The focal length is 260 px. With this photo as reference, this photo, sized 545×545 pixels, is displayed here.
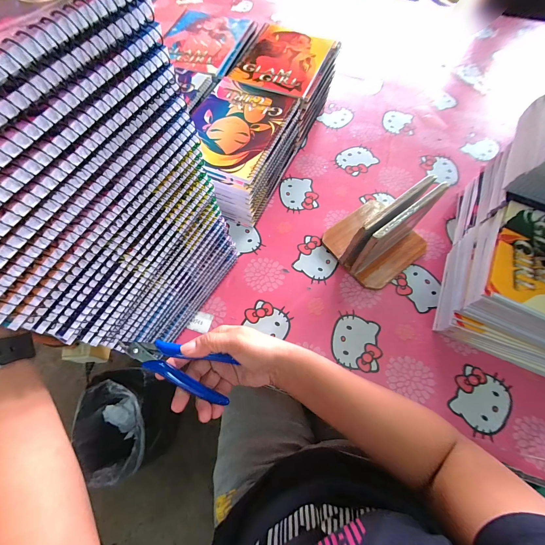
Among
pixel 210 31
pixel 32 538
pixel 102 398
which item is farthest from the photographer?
pixel 102 398

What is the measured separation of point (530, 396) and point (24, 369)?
598mm

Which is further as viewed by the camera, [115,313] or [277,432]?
[277,432]

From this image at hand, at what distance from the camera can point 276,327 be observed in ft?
1.323

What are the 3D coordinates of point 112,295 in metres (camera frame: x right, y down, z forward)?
(-0.139, 0.020, 0.226)

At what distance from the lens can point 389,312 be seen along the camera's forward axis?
408 millimetres

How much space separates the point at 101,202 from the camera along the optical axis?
0.174 m

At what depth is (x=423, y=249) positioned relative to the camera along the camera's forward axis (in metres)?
0.456

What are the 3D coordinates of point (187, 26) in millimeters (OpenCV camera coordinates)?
(-177, -511, 541)

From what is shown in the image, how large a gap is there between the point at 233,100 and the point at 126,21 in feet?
1.130

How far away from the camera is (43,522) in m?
0.203

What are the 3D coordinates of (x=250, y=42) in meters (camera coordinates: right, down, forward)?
(-0.043, -0.454, 0.513)

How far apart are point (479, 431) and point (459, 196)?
400 mm

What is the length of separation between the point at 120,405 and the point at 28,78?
1.070 metres

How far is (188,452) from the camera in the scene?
103.5cm

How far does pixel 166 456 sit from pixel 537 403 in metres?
1.146

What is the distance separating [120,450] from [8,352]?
927mm

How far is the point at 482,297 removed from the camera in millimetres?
315

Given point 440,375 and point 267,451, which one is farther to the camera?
point 267,451

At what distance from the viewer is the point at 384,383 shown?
369 millimetres

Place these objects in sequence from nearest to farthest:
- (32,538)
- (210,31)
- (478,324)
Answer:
(32,538), (478,324), (210,31)

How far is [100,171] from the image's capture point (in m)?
0.165

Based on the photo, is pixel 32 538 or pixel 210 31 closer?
pixel 32 538
